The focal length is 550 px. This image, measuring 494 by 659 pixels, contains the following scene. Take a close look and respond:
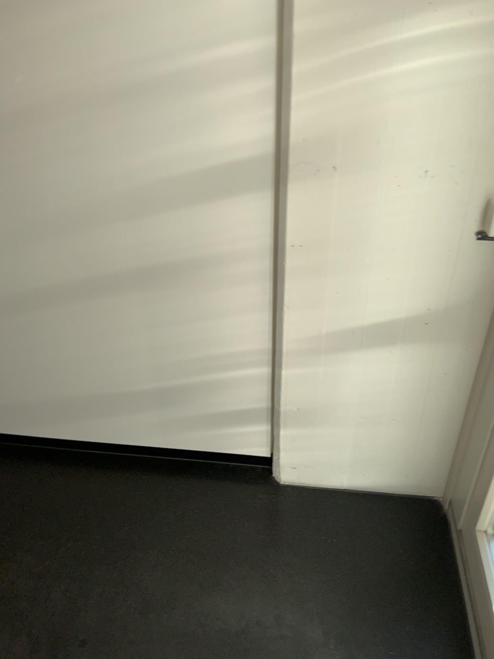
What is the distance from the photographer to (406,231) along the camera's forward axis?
129cm

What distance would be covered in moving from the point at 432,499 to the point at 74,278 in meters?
1.30

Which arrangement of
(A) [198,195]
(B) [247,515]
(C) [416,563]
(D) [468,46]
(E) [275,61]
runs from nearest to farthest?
(D) [468,46] < (E) [275,61] < (A) [198,195] < (C) [416,563] < (B) [247,515]

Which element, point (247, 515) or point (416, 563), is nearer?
point (416, 563)

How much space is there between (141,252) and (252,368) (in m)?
0.47

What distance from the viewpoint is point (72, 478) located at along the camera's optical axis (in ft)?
6.08

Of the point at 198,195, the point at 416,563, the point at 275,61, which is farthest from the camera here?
the point at 416,563

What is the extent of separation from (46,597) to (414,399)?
3.80ft

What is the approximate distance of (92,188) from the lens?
1.38m

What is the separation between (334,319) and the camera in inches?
56.7

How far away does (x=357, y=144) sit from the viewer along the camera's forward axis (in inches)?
47.0

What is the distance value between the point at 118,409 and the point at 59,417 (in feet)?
0.75

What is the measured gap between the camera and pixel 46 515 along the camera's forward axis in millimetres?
1725

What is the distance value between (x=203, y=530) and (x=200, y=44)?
1.32 meters

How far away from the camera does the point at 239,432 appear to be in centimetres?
178

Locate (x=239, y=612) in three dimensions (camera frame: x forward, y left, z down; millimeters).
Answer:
(1449, 23, 756)

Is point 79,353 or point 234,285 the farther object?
point 79,353

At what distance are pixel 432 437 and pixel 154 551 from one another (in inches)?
35.0

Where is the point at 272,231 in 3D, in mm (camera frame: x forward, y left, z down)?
(1386, -63, -243)

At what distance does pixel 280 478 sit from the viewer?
180cm

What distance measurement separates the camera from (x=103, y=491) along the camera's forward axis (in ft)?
5.91

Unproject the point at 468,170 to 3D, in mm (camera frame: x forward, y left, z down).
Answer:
(1191, -480, -344)
